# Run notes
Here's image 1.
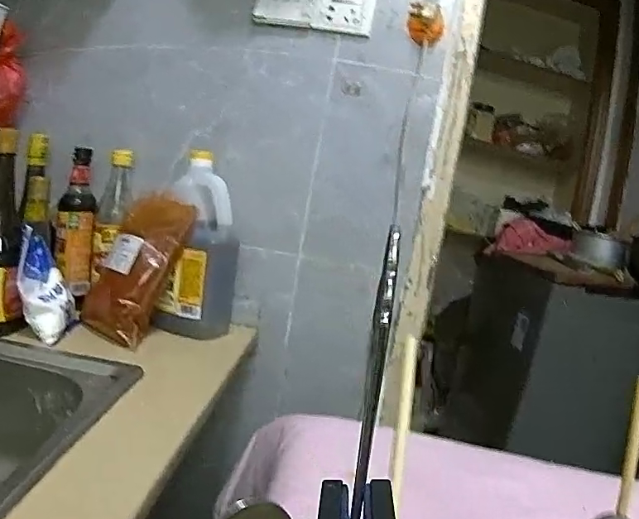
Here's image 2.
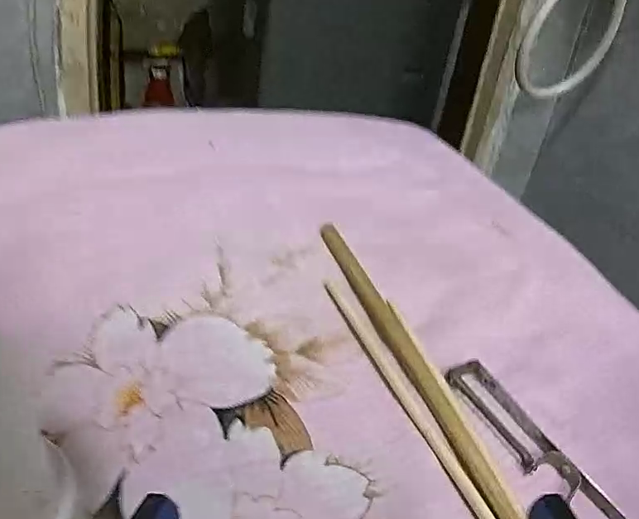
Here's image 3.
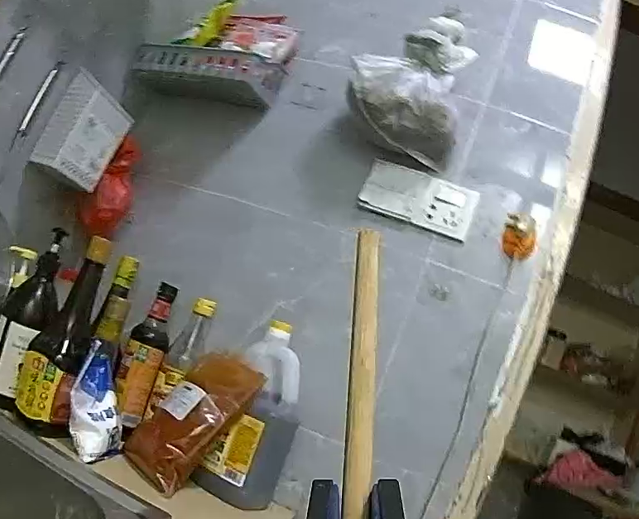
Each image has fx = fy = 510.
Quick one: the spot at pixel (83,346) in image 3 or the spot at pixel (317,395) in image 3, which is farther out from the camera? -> spot at pixel (317,395) in image 3
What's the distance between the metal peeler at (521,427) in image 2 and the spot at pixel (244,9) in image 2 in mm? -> 1165
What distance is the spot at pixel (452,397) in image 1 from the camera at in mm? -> 1626
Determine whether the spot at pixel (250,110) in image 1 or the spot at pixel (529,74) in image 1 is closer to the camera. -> spot at pixel (250,110) in image 1
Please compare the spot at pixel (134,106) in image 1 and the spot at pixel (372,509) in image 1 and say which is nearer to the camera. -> spot at pixel (372,509) in image 1
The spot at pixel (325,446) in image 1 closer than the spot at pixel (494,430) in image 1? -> yep
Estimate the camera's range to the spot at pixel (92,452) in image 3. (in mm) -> 551
